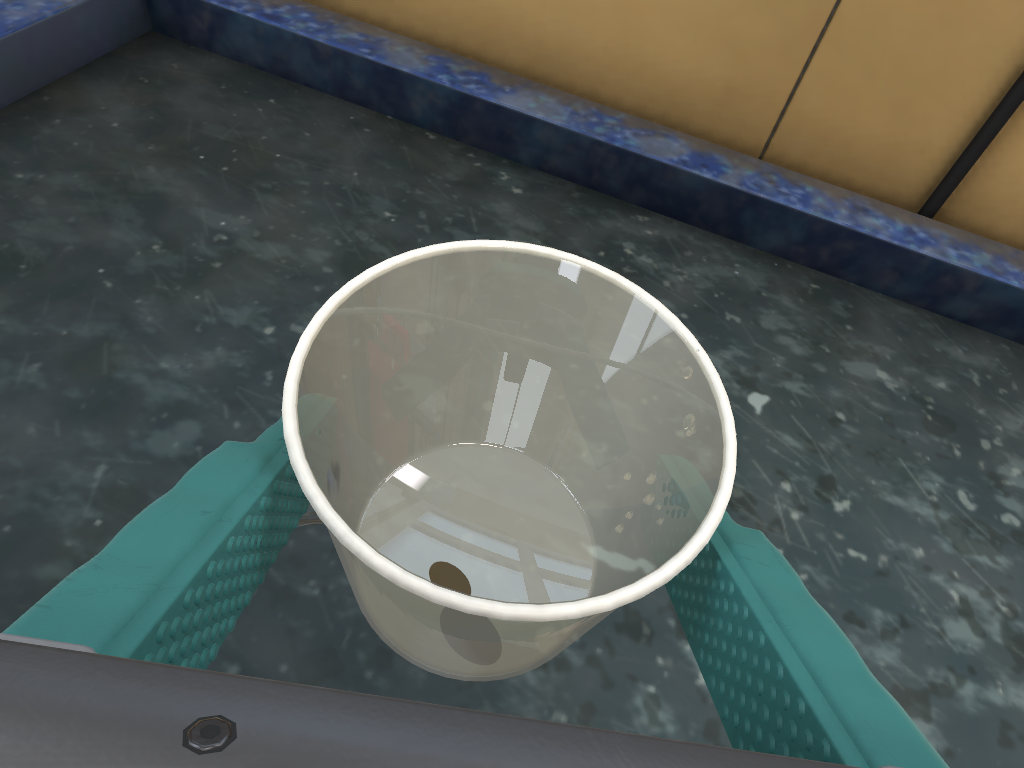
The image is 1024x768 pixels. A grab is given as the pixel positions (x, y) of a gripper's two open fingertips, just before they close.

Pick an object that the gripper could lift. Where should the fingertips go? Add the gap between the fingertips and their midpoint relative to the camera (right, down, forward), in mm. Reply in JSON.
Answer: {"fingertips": [[580, 449], [752, 467]], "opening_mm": 50, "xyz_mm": [43, 21, 193]}

